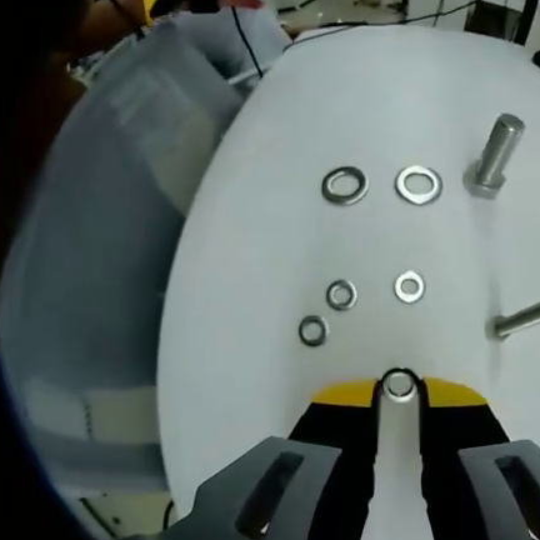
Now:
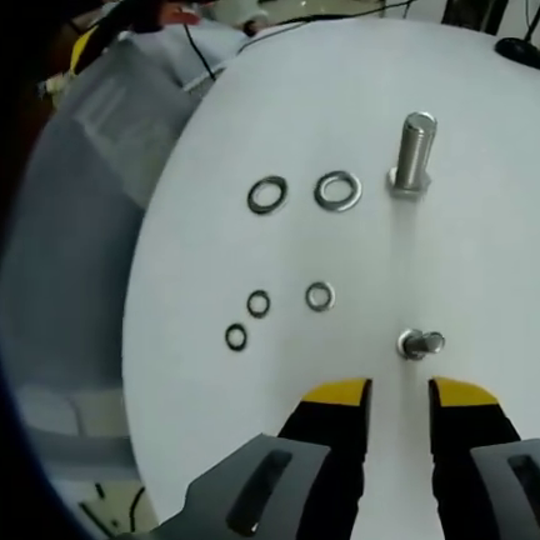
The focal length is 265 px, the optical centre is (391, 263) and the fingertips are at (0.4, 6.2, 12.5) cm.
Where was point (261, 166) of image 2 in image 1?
[334, 156]
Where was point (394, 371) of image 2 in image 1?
[479, 363]
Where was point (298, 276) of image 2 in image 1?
[383, 267]
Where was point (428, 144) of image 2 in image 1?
[514, 143]
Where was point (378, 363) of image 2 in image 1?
[467, 354]
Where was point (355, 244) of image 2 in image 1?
[440, 236]
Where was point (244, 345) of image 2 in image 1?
[323, 337]
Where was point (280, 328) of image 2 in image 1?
[367, 319]
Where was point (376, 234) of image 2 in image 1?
[460, 227]
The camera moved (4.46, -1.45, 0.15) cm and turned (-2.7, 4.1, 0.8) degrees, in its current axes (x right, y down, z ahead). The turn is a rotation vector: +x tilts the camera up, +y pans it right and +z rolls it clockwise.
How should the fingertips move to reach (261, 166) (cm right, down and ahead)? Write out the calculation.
Match in image 1: (334, 156)
Lens distortion: too large to triangulate
Depth: about 19.2 cm
Right of the camera: about -10.8 cm
Down from the camera: about -8.0 cm
Offset = (right, down, depth) - fingertips = (-10.8, -8.0, 19.2) - (0.4, 6.2, 12.5) = (-11.2, -14.2, 6.7) cm
Between the fingers? no
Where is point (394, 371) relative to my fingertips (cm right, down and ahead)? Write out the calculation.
Match in image 1: (479, 363)
Lens distortion: too large to triangulate
Depth: about 15.2 cm
Right of the camera: about 0.2 cm
Down from the camera: about 6.6 cm
Offset = (right, down, depth) - fingertips = (0.2, 6.6, 15.2) - (0.4, 6.2, 12.5) = (-0.2, 0.4, 2.7) cm
Between the fingers? no
